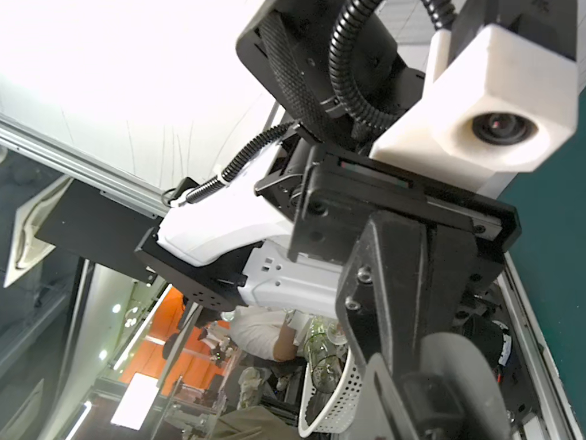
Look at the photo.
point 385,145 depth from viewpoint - 0.148 m
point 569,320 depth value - 0.358 m
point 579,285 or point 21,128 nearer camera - point 579,285
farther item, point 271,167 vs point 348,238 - point 271,167
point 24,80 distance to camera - 0.786 m
